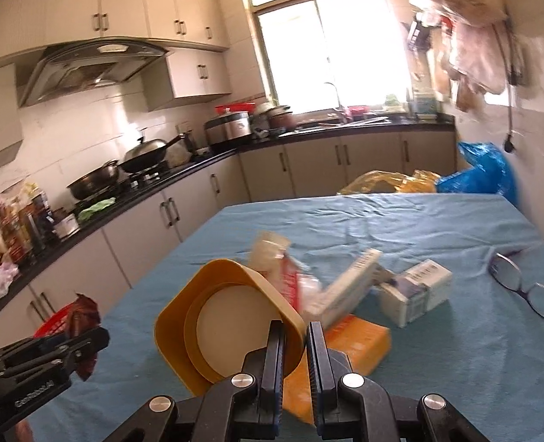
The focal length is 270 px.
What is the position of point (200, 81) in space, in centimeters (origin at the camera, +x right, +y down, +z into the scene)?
(-57.5, -111.8, 183.7)

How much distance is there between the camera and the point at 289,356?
10.9cm

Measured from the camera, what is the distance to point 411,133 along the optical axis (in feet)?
4.43

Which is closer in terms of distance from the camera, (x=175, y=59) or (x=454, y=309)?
(x=454, y=309)

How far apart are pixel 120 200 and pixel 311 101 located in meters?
1.70

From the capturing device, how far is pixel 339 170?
5.339 feet

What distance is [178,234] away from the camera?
52.50 inches

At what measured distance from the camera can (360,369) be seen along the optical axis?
0.574ft

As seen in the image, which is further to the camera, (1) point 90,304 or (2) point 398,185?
(2) point 398,185

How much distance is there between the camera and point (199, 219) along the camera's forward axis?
1.49 metres

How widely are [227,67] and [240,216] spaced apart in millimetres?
2105

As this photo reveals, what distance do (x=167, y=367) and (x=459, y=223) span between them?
19.08 inches

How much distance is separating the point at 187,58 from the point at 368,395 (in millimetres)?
2191

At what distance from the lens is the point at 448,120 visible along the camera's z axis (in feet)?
4.23

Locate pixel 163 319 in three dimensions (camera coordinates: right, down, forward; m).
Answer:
(-0.062, 0.053, 0.132)

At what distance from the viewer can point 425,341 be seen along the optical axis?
0.20 meters

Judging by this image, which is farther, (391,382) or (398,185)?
(398,185)

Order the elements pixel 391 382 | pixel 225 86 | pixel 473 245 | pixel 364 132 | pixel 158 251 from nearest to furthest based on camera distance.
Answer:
pixel 391 382 → pixel 473 245 → pixel 158 251 → pixel 364 132 → pixel 225 86

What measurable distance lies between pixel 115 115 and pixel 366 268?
74.12 inches

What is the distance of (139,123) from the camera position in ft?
5.54

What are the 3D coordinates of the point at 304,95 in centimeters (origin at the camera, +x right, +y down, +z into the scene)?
(25.9, -109.2, 209.7)

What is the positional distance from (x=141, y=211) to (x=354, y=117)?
63.14 inches

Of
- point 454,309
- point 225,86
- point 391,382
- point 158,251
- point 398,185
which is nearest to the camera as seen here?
point 391,382
